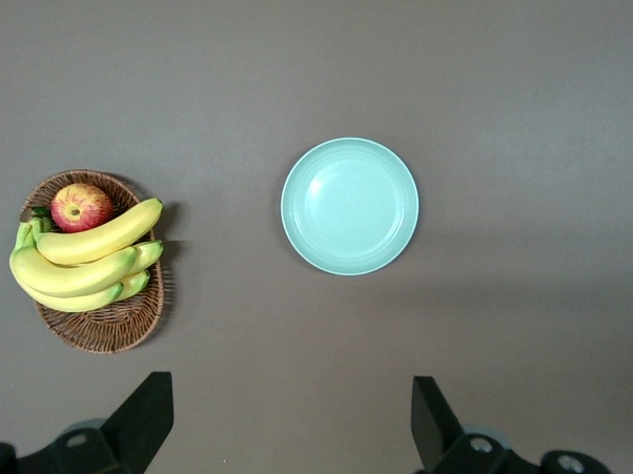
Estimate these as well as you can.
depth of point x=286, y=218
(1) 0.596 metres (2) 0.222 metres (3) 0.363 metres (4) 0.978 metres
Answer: (1) 0.596 metres
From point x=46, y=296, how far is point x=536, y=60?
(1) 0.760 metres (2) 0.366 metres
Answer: (1) 0.760 metres
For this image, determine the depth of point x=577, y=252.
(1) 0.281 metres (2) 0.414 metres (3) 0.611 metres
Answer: (3) 0.611 metres
